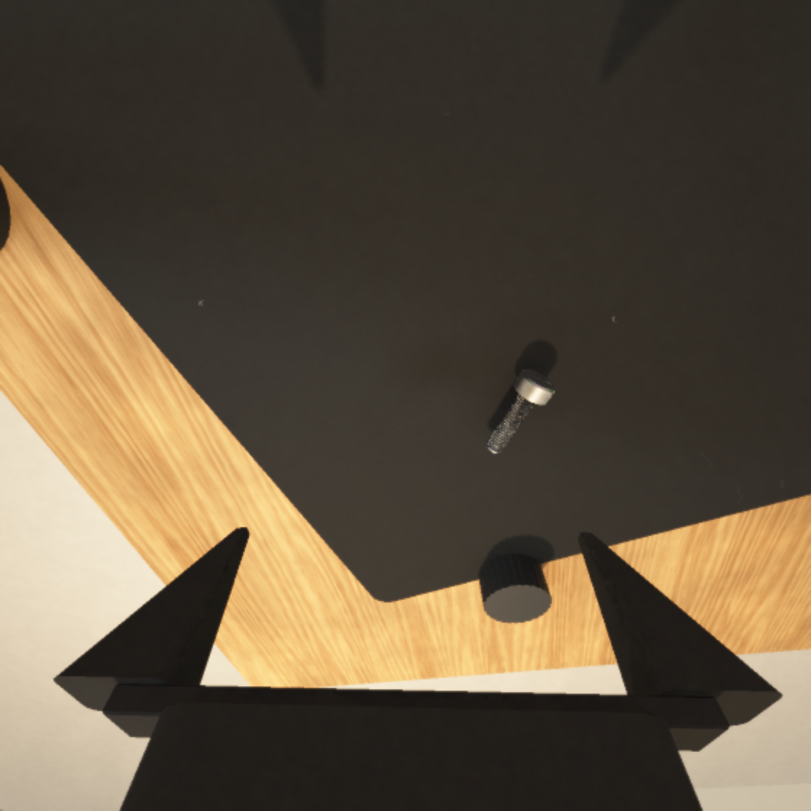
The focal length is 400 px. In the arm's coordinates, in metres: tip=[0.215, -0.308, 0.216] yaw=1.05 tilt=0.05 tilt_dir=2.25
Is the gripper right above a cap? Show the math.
Cap: at (514, 588)
Spot straight below the gripper: (410, 354)
Offset right in the image ~ 0.085 m
Offset up in the image ~ -0.197 m
Image right, in the arm's axes = (cos(yaw), sin(yaw)) = (cos(1.05), sin(1.05)) = (0.498, 0.867)
Image up, in the arm's axes = (-sin(yaw), cos(yaw)) = (-0.867, 0.498)
Move = offset right * image right + offset up * image up = 0.085 * (0.498, 0.867) + (-0.197) * (-0.867, 0.498) = (0.213, -0.024) m
Goal = tip + move = (0.215, -0.308) + (0.213, -0.024) = (0.428, -0.332) m
Length of the move = sqrt(0.213**2 + (-0.024)**2) = 0.214 m
Lined up (within 0.02 m)? 0.214 >= 0.02, so no
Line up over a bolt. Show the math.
Bolt: at (529, 394)
Spot straight below the gripper: (410, 354)
Offset right in the image ~ 0.070 m
Offset up in the image ~ -0.016 m
Image right, in the arm's axes = (cos(yaw), sin(yaw)) = (cos(1.05), sin(1.05)) = (0.498, 0.867)
Image up, in the arm's axes = (-sin(yaw), cos(yaw)) = (-0.867, 0.498)
Move = offset right * image right + offset up * image up = 0.070 * (0.498, 0.867) + (-0.016) * (-0.867, 0.498) = (0.049, 0.053) m
Goal = tip + move = (0.215, -0.308) + (0.049, 0.053) = (0.264, -0.255) m
Length of the move = sqrt(0.049**2 + 0.053**2) = 0.072 m
Already lined up (within 0.02 m)? 0.072 >= 0.02, so no
